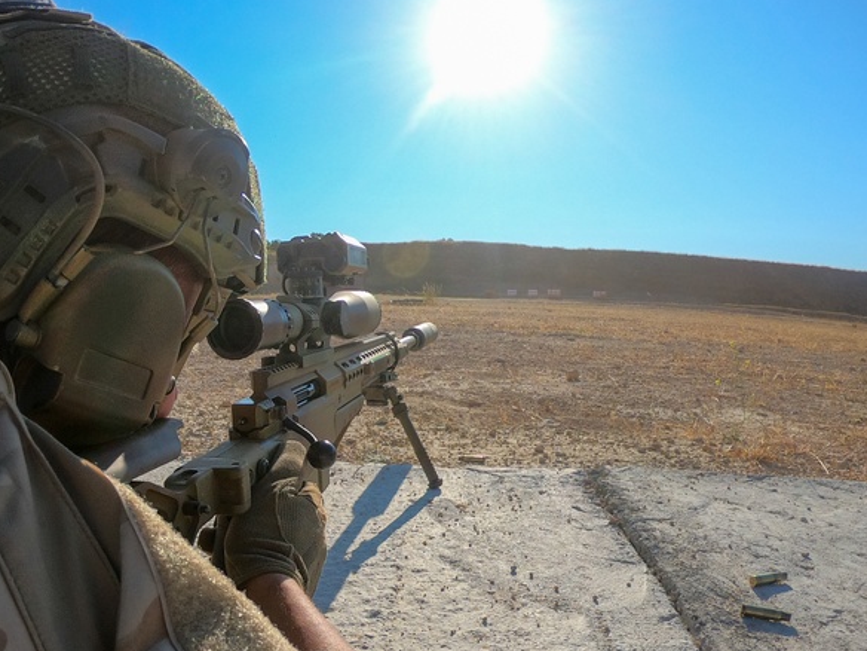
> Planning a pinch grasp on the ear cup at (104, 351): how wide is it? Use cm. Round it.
8 centimeters
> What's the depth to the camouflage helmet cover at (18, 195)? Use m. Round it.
0.55 meters
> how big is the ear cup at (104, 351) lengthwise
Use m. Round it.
0.12 meters
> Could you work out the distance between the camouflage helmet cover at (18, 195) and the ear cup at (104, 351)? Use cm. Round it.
10 centimeters
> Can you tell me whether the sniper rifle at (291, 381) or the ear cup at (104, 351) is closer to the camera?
the ear cup
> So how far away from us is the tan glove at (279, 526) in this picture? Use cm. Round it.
77 centimeters
